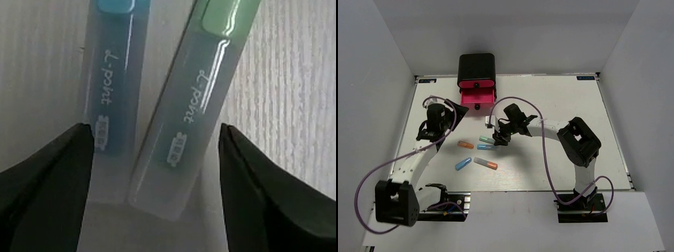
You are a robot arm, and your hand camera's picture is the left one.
Please estimate how far the green highlighter near x=202, y=74 lies from the blue highlighter near x=114, y=28. Reply in plain English.
Answer:
~3.9 cm
How far back from the lens is the green highlighter near x=202, y=74? Reply in plain English.
Answer:
About 17.8 cm.
The blue highlighter near x=114, y=28 — depth? Reply in plain English.
Answer:
The depth is 17.0 cm.
Need depth of pixel x=118, y=123 from the camera. Reply in plain English.
Answer:
17.8 cm.
